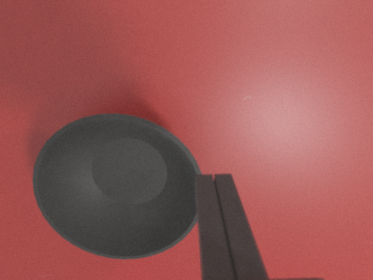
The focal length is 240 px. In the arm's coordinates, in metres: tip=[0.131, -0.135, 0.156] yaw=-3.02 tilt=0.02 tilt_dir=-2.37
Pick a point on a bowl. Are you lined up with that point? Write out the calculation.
Bowl: at (117, 186)
Spot straight below the gripper: (199, 126)
Error right in the image ≈ -0.064 m
Error up in the image ≈ -0.046 m
Image right, in the arm's axes = (cos(yaw), sin(yaw)) = (cos(-3.02), sin(-3.02)) = (-0.993, -0.121)
Image up, in the arm's axes = (-sin(yaw), cos(yaw)) = (0.121, -0.993)
Move = error right · image right + error up · image up = -0.064 · (-0.993, -0.121) + (-0.046) · (0.121, -0.993) = (0.058, 0.053) m
Goal = tip + move = (0.131, -0.135) + (0.058, 0.053) = (0.189, -0.082) m
Length of the move = √(0.058² + 0.053²) = 0.079 m
Lined up (within 0.02 m)? 0.079 ≥ 0.02, so no
